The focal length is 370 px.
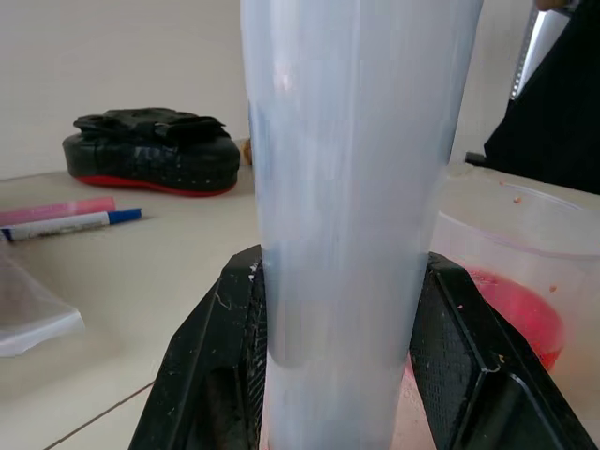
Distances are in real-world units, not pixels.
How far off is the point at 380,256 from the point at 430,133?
0.02 meters

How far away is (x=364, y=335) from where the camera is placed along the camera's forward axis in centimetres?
7.6

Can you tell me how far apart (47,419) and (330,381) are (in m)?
0.17

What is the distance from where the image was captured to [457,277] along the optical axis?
0.242 feet

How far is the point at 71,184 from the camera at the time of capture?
43.5cm

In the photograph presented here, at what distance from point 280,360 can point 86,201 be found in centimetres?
35.0

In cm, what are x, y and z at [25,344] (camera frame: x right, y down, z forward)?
(-14.5, 6.3, 20.0)

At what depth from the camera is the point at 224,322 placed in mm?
65

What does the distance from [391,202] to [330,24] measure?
31 millimetres

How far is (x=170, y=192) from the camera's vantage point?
0.43 meters

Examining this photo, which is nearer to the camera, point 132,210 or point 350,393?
point 350,393

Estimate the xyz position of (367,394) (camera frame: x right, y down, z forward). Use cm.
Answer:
(1.6, 3.8, 8.4)

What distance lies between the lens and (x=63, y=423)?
17.5 centimetres

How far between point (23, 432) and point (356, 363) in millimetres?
176

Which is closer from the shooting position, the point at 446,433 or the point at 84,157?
the point at 446,433

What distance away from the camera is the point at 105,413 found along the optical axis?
0.601 ft

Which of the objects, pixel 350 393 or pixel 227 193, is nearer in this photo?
pixel 350 393

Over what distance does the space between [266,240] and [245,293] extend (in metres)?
0.01

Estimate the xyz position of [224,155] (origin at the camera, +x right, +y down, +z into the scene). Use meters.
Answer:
(-0.084, -0.086, 0.441)

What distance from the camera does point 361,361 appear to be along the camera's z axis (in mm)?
79

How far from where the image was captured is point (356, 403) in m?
0.08
